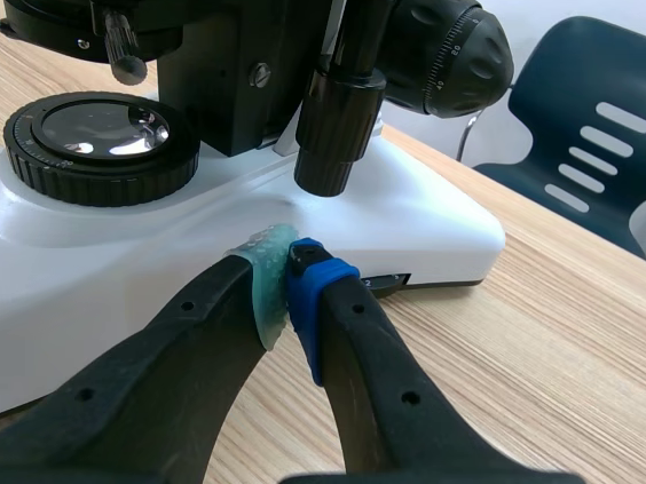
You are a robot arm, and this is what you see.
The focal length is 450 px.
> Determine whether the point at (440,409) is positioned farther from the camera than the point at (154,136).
Nope.
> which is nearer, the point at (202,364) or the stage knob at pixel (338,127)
The point at (202,364).
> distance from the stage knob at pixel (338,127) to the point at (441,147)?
104.7 centimeters.
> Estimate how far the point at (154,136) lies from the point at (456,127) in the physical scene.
104.4 centimeters.
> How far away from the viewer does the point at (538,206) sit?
38.2 centimeters.
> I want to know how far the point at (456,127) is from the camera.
110.3 centimeters.
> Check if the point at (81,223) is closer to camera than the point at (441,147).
Yep.
